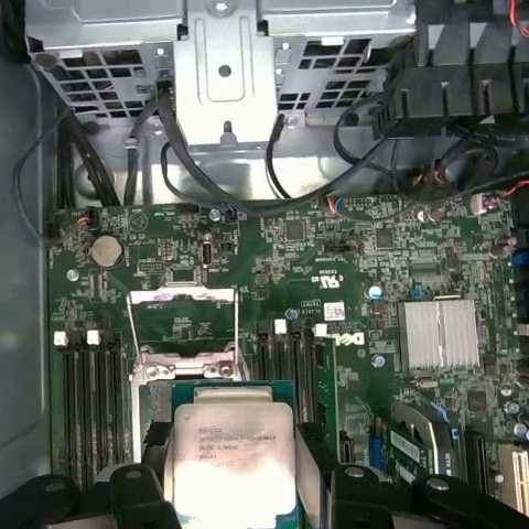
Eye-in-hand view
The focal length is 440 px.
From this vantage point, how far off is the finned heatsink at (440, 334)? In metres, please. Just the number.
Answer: 0.268
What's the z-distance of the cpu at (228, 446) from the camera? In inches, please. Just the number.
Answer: 6.1
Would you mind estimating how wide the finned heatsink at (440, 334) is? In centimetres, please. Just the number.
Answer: 4.7
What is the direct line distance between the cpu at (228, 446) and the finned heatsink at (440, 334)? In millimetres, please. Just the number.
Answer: 178
